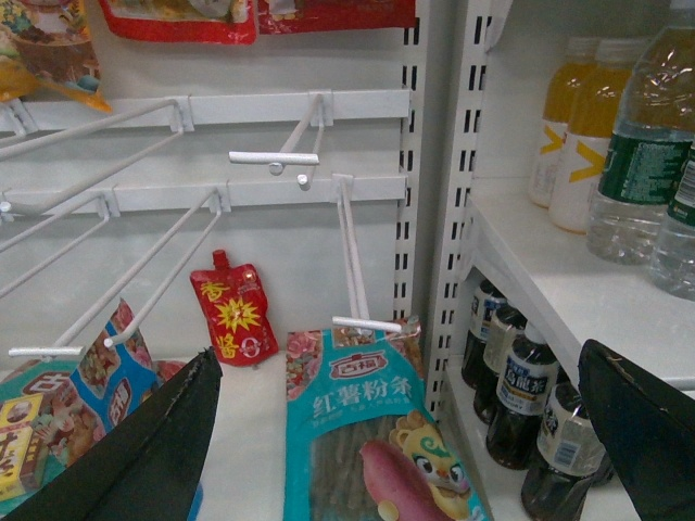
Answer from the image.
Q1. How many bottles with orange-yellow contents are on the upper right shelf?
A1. Two

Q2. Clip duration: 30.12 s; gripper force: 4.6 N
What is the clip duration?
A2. 30.12 s

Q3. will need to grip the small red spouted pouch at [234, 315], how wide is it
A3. around 9.0 cm

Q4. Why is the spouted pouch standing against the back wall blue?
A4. It isn't blue; it's red.

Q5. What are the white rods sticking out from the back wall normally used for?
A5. Hanging packaged goods for display

